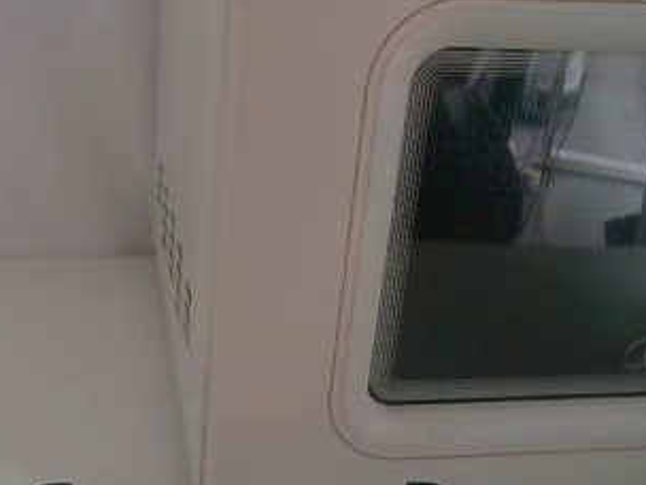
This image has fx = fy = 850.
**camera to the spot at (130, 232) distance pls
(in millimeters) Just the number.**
562

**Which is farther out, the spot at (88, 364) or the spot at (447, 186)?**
spot at (88, 364)

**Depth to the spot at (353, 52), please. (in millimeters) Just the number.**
245

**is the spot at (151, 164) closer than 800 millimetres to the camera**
Yes

